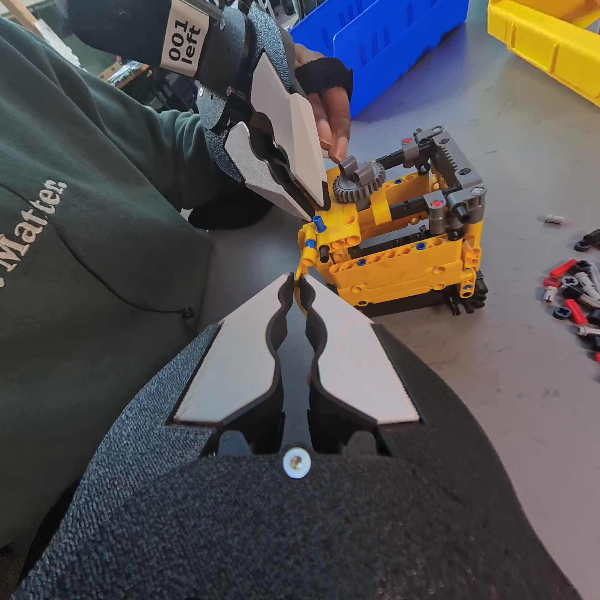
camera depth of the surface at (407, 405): 67 millimetres
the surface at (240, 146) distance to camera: 179 millimetres
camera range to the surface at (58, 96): 249 millimetres
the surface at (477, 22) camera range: 397 millimetres
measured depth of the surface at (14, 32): 241 millimetres
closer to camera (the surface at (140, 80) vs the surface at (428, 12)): The surface at (428, 12)
